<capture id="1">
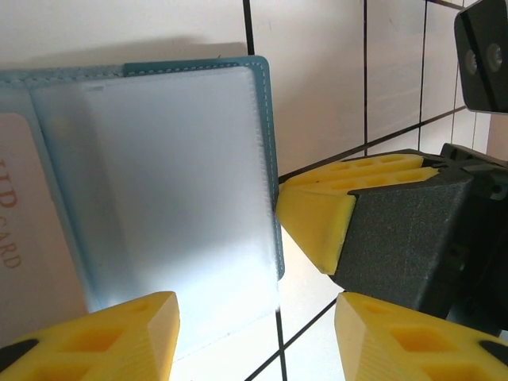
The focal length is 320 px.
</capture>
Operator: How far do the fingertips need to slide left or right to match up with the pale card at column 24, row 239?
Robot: 5.9 centimetres to the left
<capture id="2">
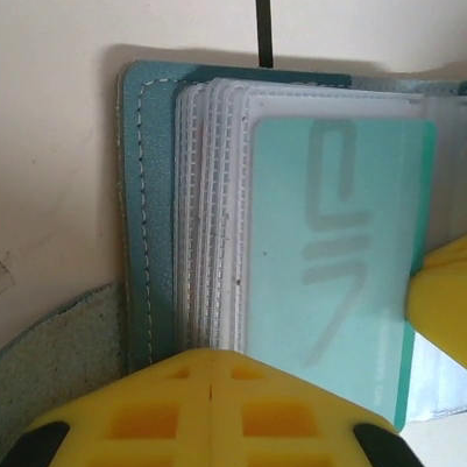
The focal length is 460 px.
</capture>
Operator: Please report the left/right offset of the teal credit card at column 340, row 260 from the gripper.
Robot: 3.0 centimetres to the right
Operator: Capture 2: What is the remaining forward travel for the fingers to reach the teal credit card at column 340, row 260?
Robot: approx. 2.0 centimetres
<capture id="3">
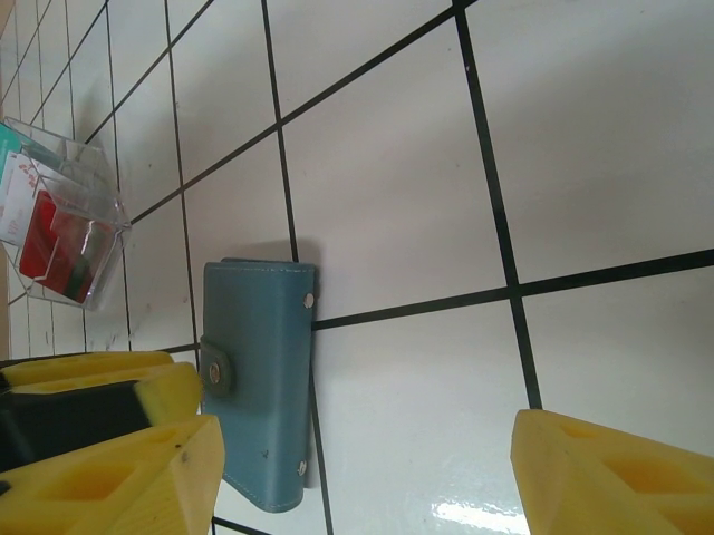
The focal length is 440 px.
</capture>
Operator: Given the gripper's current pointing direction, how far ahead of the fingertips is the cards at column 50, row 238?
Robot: approx. 23.7 centimetres
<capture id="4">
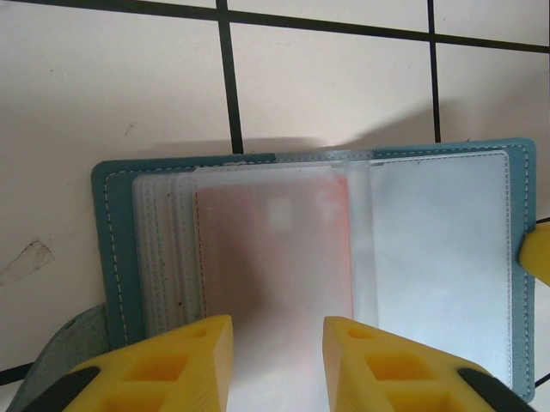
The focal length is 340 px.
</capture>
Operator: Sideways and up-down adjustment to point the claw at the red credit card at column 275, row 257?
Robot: 0.1 centimetres to the left and 1.0 centimetres up
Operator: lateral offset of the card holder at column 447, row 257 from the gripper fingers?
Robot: 6.5 centimetres to the right
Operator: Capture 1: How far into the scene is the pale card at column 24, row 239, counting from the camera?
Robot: approx. 7.9 centimetres
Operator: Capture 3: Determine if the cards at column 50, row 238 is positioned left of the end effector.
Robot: yes
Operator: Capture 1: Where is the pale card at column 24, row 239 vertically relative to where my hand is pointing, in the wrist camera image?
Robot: 2.6 centimetres up
